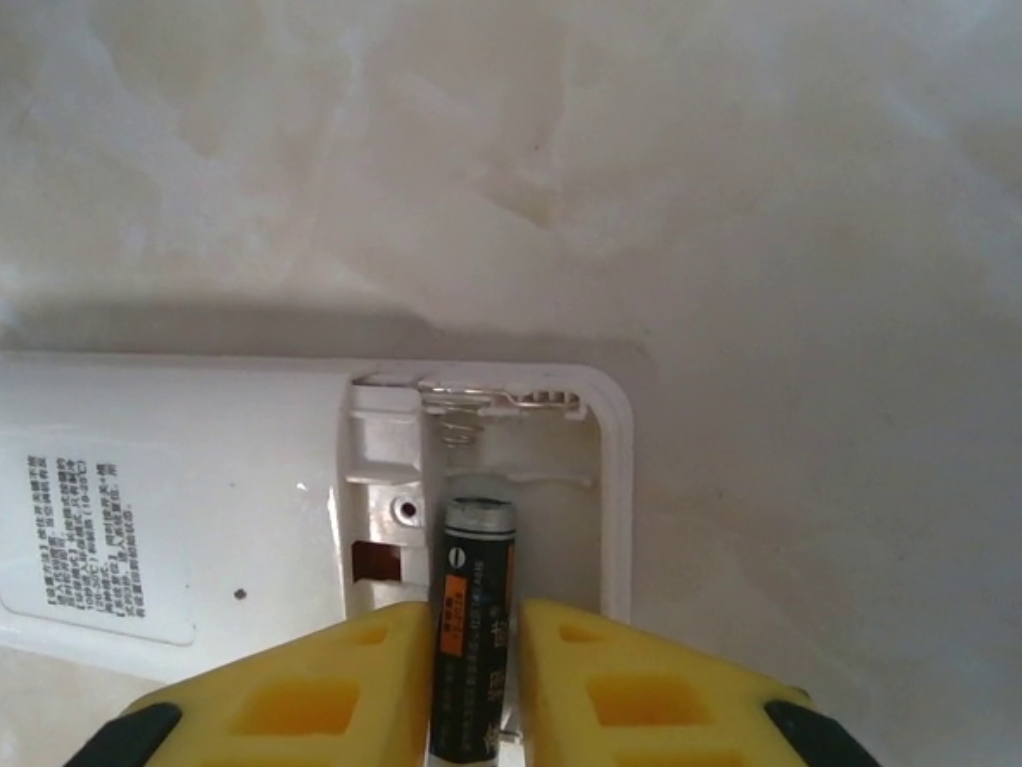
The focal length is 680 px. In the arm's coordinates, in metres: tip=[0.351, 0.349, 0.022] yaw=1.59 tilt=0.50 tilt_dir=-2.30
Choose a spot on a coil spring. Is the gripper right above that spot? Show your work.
Coil spring: pixel (463, 420)
Going straight down, the gripper lands at: (474, 632)
Gap right in the picture ≈ -0.004 m
Gap up in the picture ≈ 0.028 m
Picture right, in the arm's axes = (cos(yaw), sin(yaw)) = (cos(1.59), sin(1.59)) = (-0.019, 1.000)
Picture up, in the arm's axes = (-sin(yaw), cos(yaw)) = (-1.000, -0.019)
Move = gap right × picture right + gap up × picture up = -0.004 × (-0.019, 1.000) + 0.028 × (-1.000, -0.019) = (-0.028, -0.005) m
Goal = tip + move = (0.351, 0.349) + (-0.028, -0.005) = (0.323, 0.344) m
Distance to move = √((-0.028)² + (-0.005)²) = 0.028 m
Lined up (within 0.02 m)? 0.028 ≥ 0.02, so no
